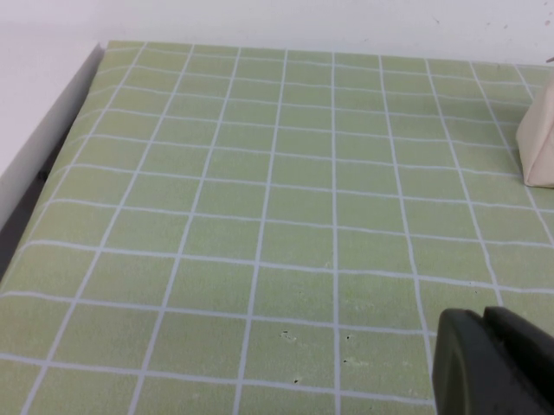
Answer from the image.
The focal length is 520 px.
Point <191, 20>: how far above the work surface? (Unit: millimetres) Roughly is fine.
20 mm
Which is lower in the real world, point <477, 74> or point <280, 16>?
Point <477, 74>
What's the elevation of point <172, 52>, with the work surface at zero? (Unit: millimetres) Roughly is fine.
0 mm
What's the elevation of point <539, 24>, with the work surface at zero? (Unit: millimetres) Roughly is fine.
38 mm
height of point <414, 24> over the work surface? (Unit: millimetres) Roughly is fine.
30 mm
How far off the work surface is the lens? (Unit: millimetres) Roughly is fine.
247 mm
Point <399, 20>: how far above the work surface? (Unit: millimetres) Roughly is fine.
33 mm
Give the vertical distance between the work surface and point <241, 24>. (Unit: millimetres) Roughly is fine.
18 mm
